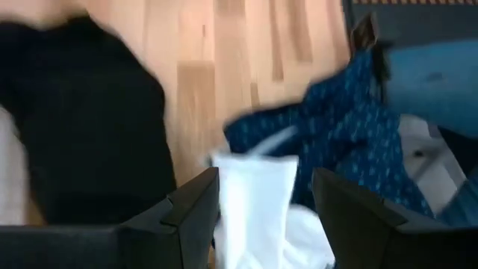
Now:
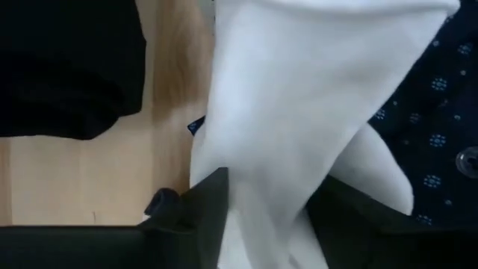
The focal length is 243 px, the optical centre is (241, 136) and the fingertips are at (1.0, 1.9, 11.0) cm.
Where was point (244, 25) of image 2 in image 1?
[232, 182]
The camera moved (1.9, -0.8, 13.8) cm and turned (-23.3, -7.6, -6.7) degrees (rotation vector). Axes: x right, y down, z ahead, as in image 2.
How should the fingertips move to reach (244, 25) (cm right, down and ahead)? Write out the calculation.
Match in image 1: (232, 182)
Lens distortion: small
With the camera's turn undone = (232, 182) rotated by (23.3, 7.6, 6.7) degrees = (265, 82)
Disparity in y = 82 - 25 = 57 px
Pixels from centre = 82 - 136 = -54 px
Depth = (focal length * move down - pixels from centre * move ahead) / disparity = (243 * (-0.8) - (-54) * 13.8) / 57 = (-194.4 - (-745.2)) / 57 = 550.8 / 57 = 9.7 cm
Right of the camera = (x - centre x) * depth / focal length = (244 - 241) * 9.7 / 243 = 0.1 cm
Down from the camera = (y - centre y) * depth / focal length = (25 - 136) * 9.7 / 243 = -4.4 cm
From the fingertips = (right, down, depth) - fingertips = (0.1, -4.4, 9.7) - (1.0, 1.9, 11.0) = (-0.9, -6.3, -1.3) cm
Is that point where the fingertips would close? no
